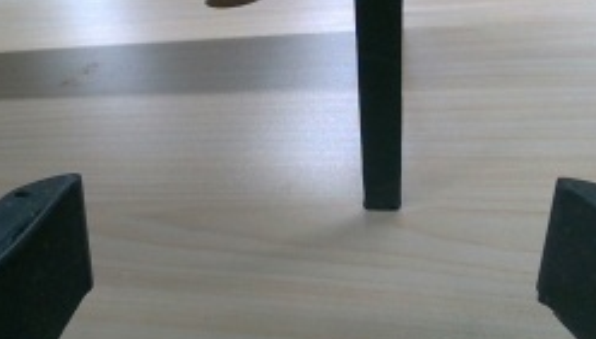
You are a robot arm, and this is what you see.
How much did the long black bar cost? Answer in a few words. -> Can't tell from the photo
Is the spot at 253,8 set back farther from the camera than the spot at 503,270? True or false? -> true
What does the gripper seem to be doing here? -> Approaching a black bar
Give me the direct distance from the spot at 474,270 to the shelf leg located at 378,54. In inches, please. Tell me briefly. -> Around 2.0 inches, point to point.
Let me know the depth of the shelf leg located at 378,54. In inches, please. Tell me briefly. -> Somewhere near 4.1 inches.
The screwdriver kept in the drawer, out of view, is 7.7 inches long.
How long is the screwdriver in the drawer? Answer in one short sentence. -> The screwdriver is 7.7 inches long.
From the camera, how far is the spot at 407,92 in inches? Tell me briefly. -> Looks like 7.2 inches.
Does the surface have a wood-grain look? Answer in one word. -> Yes
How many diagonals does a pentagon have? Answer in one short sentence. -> A pentagon has five diagonals.
